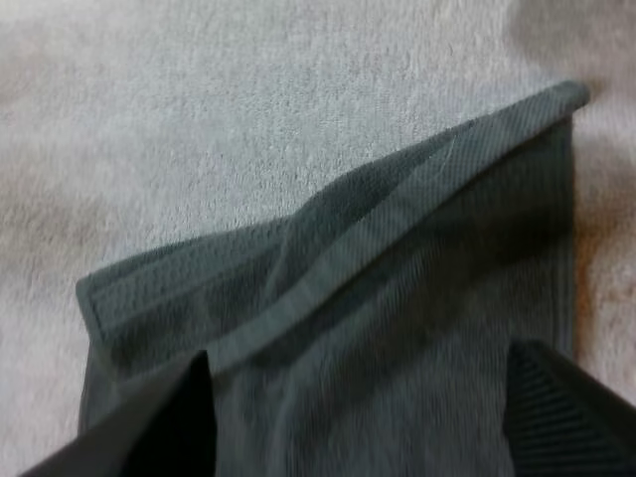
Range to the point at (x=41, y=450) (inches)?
15.3
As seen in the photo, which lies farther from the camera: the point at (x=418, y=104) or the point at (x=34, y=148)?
point at (x=34, y=148)
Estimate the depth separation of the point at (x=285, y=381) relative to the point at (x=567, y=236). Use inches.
2.1
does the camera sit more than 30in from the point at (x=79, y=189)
no
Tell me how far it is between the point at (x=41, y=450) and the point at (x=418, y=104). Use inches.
12.4
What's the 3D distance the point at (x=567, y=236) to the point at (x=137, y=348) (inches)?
9.3
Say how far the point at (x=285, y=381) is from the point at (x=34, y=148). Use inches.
10.3
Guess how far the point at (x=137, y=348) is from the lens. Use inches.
13.6
